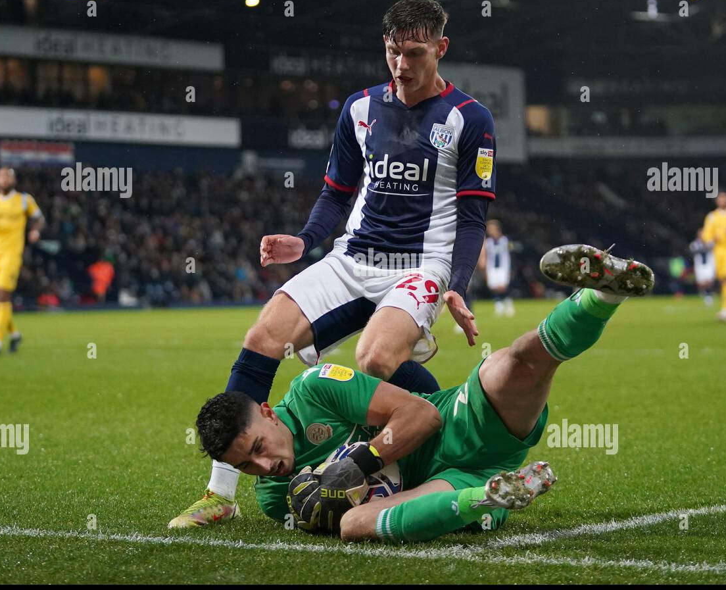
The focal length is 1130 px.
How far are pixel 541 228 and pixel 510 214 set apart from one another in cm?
117

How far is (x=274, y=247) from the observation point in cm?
482

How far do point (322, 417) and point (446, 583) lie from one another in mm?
1119

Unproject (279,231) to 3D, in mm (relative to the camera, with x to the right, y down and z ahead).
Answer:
(-2458, -1886, 33442)

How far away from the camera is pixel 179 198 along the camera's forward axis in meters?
33.4

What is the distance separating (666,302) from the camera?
106 feet

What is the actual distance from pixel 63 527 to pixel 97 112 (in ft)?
93.2

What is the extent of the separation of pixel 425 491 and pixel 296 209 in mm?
30353

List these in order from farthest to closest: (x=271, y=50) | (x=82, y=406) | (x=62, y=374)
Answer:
(x=271, y=50), (x=62, y=374), (x=82, y=406)

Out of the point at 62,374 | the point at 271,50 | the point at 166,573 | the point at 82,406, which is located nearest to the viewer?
the point at 166,573

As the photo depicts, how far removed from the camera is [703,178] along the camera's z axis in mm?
48932

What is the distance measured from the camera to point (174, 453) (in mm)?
6486

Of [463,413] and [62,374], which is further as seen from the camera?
[62,374]

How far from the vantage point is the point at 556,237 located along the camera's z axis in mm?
38581

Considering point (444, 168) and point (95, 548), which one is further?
point (444, 168)

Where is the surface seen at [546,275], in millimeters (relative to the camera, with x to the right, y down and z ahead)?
(653, -70, 3998)

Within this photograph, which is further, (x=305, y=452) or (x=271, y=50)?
(x=271, y=50)

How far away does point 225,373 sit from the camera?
1127 centimetres

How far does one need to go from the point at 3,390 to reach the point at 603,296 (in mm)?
7140

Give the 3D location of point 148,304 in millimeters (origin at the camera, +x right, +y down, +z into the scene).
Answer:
(-5640, 260, 29886)

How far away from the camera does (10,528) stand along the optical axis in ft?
14.4

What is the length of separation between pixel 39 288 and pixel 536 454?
75.5 feet

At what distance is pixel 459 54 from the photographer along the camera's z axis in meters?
37.4
